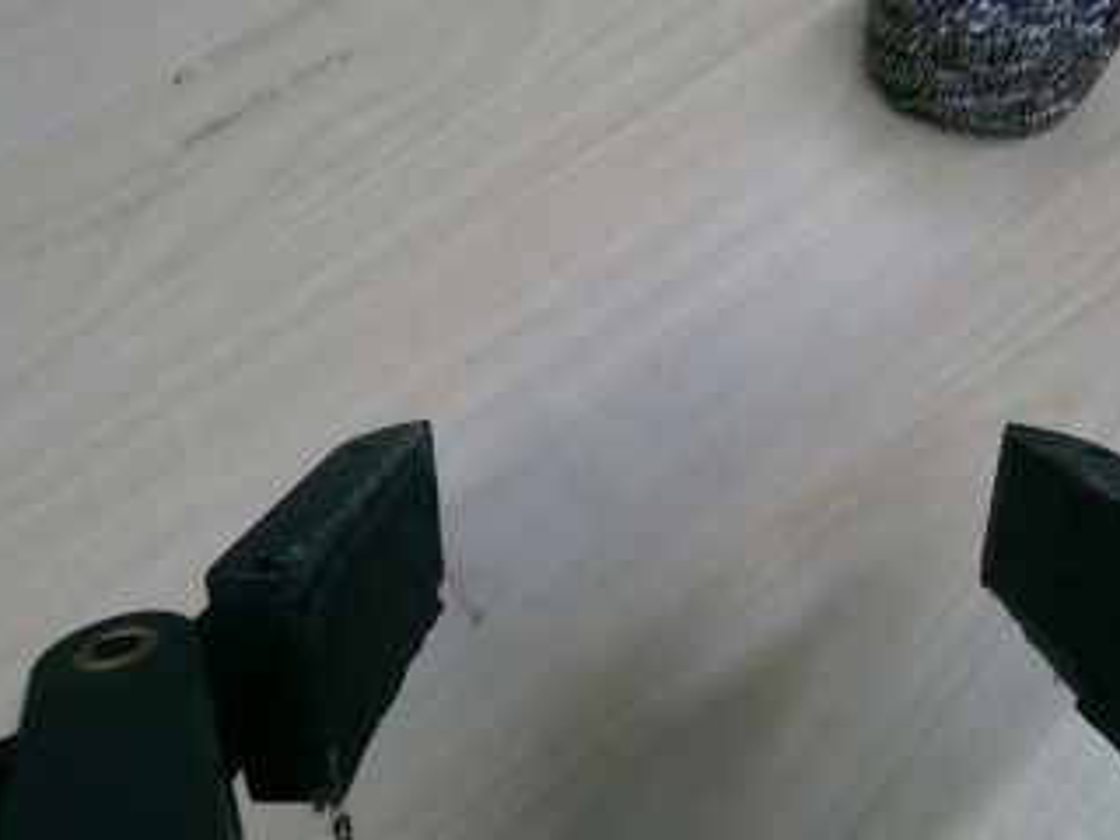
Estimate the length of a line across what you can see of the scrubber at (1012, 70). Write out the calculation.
True span: about 5.0 cm
Edge pixels: (869, 70), (1100, 70)
Span in the image = 1100 - 869 = 231 px
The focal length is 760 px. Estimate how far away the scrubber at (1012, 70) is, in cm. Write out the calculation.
Depth = focal length * true span / span in the image = 760 * 5.0 / 231 = 16.5 cm
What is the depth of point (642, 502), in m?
0.151
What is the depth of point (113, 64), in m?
0.215
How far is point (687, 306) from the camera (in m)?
0.169
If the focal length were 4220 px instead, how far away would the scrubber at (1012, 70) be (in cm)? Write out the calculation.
Depth = focal length * true span / span in the image = 4220 * 5.0 / 231 = 91.3 cm
